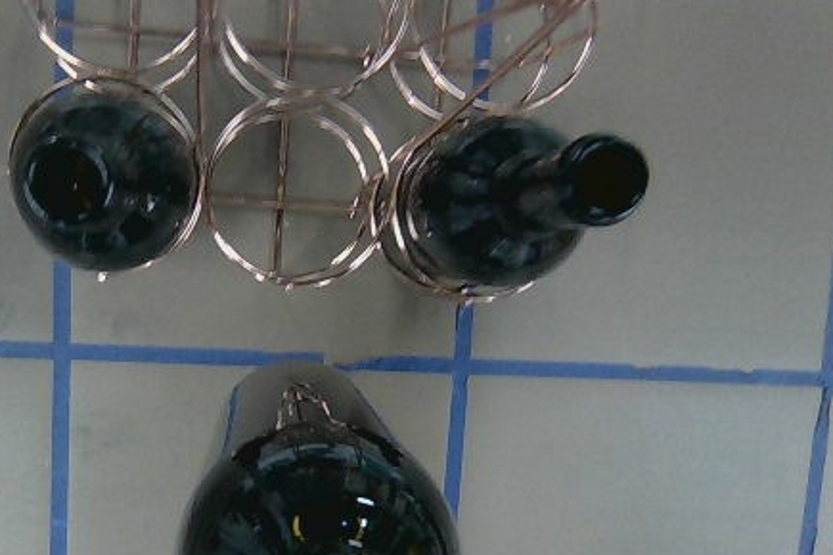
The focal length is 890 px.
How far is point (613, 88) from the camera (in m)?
0.521
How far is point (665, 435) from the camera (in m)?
0.557
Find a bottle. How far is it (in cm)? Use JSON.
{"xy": [496, 199], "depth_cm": 34.6}
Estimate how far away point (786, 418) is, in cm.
56.3
